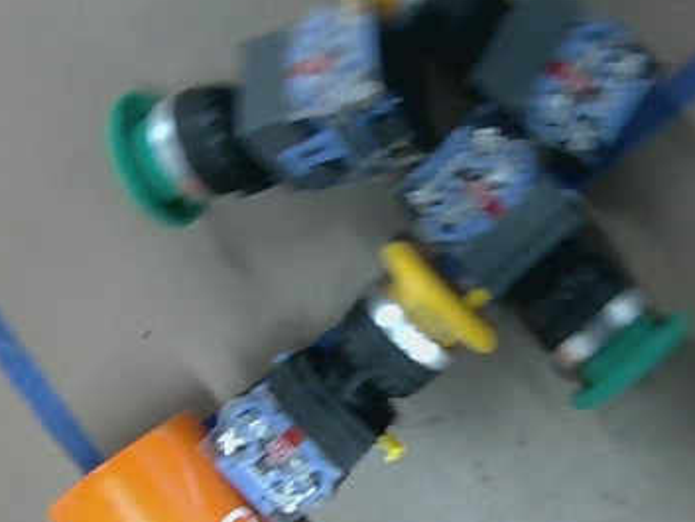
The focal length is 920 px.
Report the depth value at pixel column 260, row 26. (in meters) 0.279
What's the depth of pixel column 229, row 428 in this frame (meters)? 0.253
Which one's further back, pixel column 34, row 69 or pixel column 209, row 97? pixel column 34, row 69
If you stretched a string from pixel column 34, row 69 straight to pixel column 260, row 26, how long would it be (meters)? 0.072
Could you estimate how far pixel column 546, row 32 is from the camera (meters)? 0.235
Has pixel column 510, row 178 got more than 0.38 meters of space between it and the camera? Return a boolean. False
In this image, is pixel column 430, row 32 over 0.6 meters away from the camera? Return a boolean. False
